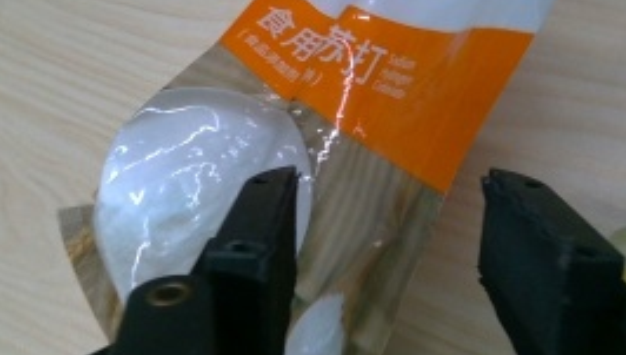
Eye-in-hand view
> Determine whether the surface at <236, 313> is positioned at a distance of less than 10 centimeters from the camera.
yes
> How far into the scene is the surface at <17, 248>, counting from the camera?
21.9 centimeters
> distance camera the surface at <460, 240>
16.3 centimeters
> Quick one: the surface at <568, 182> nearer the lens than the surface at <168, 24>?
yes
> I'm wondering how far the surface at <568, 182> is from the surface at <551, 50>.
4.8 centimeters
